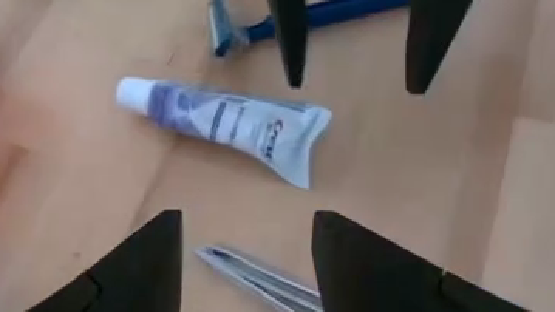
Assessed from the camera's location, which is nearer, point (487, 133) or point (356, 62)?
point (487, 133)

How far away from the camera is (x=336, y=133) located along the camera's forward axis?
0.22 metres

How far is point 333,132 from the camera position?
0.22 m

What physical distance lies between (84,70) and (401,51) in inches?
6.23

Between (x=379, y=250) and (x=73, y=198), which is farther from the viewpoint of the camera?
(x=73, y=198)

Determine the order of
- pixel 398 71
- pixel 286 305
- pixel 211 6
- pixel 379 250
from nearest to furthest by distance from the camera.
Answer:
pixel 379 250 → pixel 286 305 → pixel 398 71 → pixel 211 6

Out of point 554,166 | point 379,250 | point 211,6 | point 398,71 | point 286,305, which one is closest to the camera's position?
point 379,250

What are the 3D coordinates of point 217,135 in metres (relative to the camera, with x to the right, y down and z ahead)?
(-0.026, -0.009, 0.211)

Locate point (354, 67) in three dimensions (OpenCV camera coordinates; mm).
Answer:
(34, -41, 237)

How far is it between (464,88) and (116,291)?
7.63 inches

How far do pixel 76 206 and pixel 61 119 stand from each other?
2.03 inches

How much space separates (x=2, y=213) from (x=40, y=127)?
0.05 metres

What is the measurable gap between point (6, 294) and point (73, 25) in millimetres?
150

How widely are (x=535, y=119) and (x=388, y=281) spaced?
0.17m

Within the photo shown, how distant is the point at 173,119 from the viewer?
21.6 centimetres

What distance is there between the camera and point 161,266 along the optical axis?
0.260ft

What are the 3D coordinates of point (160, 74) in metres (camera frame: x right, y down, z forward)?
(-0.059, -0.041, 0.246)

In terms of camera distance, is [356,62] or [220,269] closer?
[220,269]

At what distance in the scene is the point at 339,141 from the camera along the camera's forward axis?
22.0 cm

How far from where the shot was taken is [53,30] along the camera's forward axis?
0.27 meters

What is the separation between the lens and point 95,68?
0.829ft

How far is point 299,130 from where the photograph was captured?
0.668ft

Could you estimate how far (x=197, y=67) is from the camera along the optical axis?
0.25 m
